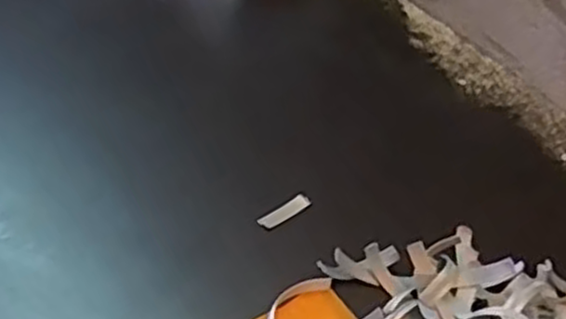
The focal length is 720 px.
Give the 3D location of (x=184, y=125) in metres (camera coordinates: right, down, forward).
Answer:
(-0.067, -0.023, 0.487)

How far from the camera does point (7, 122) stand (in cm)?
47.3

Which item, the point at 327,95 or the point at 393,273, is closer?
the point at 393,273

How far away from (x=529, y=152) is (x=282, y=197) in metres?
0.19

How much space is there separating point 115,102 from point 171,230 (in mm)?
120

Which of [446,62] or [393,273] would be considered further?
[446,62]

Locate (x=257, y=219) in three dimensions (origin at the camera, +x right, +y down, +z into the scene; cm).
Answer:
(-1.6, 3.7, 44.5)

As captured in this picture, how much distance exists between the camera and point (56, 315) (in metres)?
0.36

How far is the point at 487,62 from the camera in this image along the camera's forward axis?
0.61 meters

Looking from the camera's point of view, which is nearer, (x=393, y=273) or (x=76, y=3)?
(x=393, y=273)

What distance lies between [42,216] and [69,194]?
0.080 ft

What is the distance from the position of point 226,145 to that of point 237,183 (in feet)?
0.11

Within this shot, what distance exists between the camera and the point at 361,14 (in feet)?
2.13

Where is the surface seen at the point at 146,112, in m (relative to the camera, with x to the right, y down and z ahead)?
(-0.094, -0.033, 0.490)

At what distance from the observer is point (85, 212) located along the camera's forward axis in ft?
1.38

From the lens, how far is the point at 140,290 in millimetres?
389

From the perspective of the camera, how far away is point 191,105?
50.4 centimetres

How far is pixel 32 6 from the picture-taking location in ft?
1.93

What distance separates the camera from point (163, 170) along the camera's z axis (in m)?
0.46

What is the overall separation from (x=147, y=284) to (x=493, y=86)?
328mm

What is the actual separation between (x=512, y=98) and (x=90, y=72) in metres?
0.32
